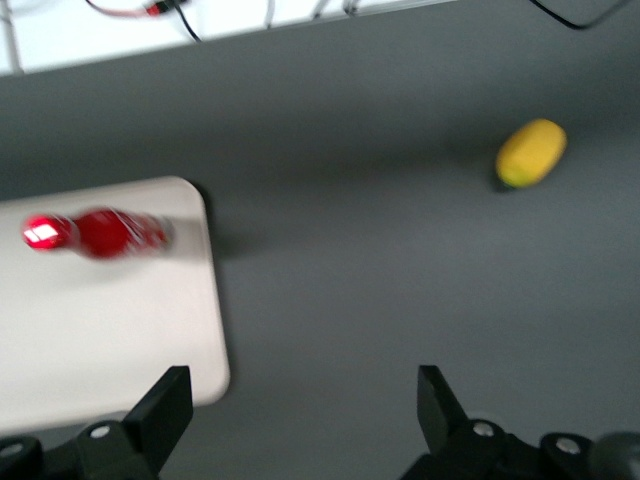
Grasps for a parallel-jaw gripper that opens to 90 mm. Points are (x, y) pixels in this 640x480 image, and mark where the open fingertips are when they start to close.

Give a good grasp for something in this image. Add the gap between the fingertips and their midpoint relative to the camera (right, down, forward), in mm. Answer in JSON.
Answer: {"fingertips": [[78, 266], [83, 205]], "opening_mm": 50, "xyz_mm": [-200, -4, 313]}

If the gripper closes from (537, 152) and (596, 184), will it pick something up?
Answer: No

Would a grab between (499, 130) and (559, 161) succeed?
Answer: Yes

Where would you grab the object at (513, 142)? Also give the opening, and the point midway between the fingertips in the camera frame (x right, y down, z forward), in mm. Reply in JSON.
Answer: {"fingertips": [[501, 139], [546, 172]], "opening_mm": 66, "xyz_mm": [234, -99, 449]}

